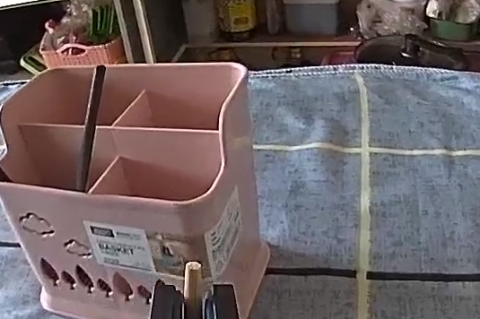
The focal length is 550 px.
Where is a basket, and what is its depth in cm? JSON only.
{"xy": [137, 220], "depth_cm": 28.6}
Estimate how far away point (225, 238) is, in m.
0.30
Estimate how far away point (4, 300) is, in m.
0.38
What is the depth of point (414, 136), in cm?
47.7
